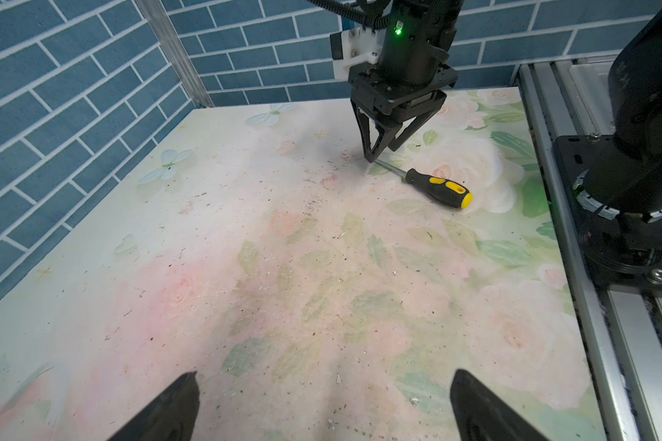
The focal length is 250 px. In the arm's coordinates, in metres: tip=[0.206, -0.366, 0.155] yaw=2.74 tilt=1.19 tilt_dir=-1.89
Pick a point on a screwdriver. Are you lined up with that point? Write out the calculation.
Screwdriver: pixel (447, 191)
Spot straight below the gripper: (358, 425)
Gap right in the image ≈ 0.128 m
Gap up in the image ≈ 0.203 m
Image right, in the arm's axes = (cos(yaw), sin(yaw)) = (cos(2.74), sin(2.74)) = (-0.920, 0.391)
Image up, in the arm's axes = (-sin(yaw), cos(yaw)) = (-0.391, -0.920)
Move = gap right * image right + gap up * image up = 0.128 * (-0.920, 0.391) + 0.203 * (-0.391, -0.920) = (-0.197, -0.137) m
Goal = tip + move = (0.206, -0.366) + (-0.197, -0.137) = (0.009, -0.503) m
Distance to move = sqrt((-0.197)^2 + (-0.137)^2) = 0.240 m
Lined up (within 0.02 m)? 0.240 >= 0.02, so no
